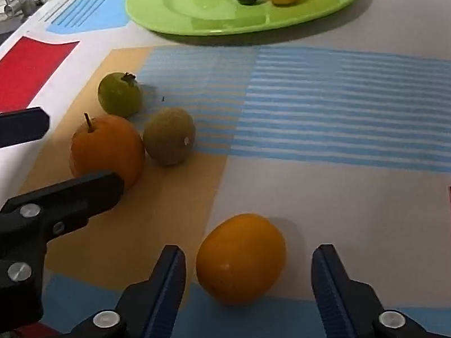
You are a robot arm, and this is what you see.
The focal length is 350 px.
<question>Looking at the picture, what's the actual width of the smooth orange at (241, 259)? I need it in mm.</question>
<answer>About 34 millimetres, judging by the image.</answer>
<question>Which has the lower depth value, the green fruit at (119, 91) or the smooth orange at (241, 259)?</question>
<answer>That's the smooth orange.</answer>
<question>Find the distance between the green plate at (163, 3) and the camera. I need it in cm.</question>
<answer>The depth is 28.1 centimetres.</answer>
